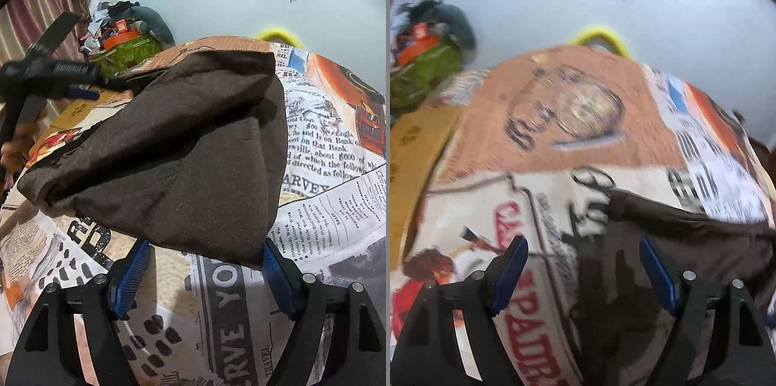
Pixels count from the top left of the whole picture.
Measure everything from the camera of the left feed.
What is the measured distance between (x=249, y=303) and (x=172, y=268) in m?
0.054

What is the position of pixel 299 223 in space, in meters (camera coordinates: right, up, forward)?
(0.068, -0.019, 0.102)

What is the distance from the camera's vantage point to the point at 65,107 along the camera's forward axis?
118.0 centimetres

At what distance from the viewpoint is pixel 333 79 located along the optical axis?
27.5 cm

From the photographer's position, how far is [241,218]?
0.103m

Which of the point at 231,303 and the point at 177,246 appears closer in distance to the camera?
the point at 231,303

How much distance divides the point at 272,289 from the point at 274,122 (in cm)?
12.2

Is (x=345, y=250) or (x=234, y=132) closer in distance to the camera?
(x=345, y=250)

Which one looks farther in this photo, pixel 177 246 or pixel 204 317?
pixel 177 246

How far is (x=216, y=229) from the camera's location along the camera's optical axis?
106 millimetres

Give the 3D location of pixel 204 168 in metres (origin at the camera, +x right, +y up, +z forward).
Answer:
(0.007, 0.016, 0.120)

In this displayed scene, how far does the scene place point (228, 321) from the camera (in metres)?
0.087

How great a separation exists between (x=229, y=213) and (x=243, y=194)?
14mm

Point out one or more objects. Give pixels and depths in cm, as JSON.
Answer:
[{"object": "dark brown garment", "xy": [177, 160], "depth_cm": 12.9}, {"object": "newspaper-print cloth", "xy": [355, 208], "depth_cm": 9.3}]

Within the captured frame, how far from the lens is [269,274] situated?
0.284ft

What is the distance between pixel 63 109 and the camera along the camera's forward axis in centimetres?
117.4

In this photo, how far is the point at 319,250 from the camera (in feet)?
0.294

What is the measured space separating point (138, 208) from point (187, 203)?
3.5 centimetres
